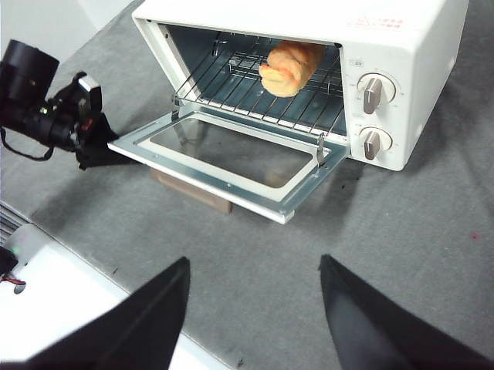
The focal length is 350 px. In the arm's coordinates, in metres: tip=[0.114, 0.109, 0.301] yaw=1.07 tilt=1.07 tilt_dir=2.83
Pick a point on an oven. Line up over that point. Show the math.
Oven: pixel (417, 47)
Going straight down, the gripper lands: below the picture
Error right in the picture ≈ 0.115 m
Error up in the picture ≈ 0.217 m
Picture right, in the arm's axes = (cos(yaw), sin(yaw)) = (cos(1.07), sin(1.07)) = (0.480, 0.877)
Picture up, in the arm's axes = (-sin(yaw), cos(yaw)) = (-0.877, 0.480)
Move = error right × picture right + error up × picture up = 0.115 × (0.480, 0.877) + 0.217 × (-0.877, 0.480) = (-0.135, 0.205) m
New position = tip + move = (0.114, 0.109) + (-0.135, 0.205) = (-0.021, 0.314) m
Distance to move = √((-0.135)² + 0.205²) = 0.245 m
Lined up to begin with (within 0.02 m)? 0.245 ≥ 0.02, so no
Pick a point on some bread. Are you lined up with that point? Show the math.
Bread: pixel (289, 66)
Going straight down, the gripper lands: below the picture
Error right in the picture ≈ 0.001 m
Error up in the picture ≈ 0.312 m
Picture right, in the arm's axes = (cos(yaw), sin(yaw)) = (cos(1.07), sin(1.07)) = (0.480, 0.877)
Picture up, in the arm's axes = (-sin(yaw), cos(yaw)) = (-0.877, 0.480)
Move = error right × picture right + error up × picture up = 0.001 × (0.480, 0.877) + 0.312 × (-0.877, 0.480) = (-0.273, 0.151) m
New position = tip + move = (0.114, 0.109) + (-0.273, 0.151) = (-0.159, 0.260) m
Distance to move = √((-0.273)² + 0.151²) = 0.312 m
Lined up (within 0.02 m)? 0.312 ≥ 0.02, so no
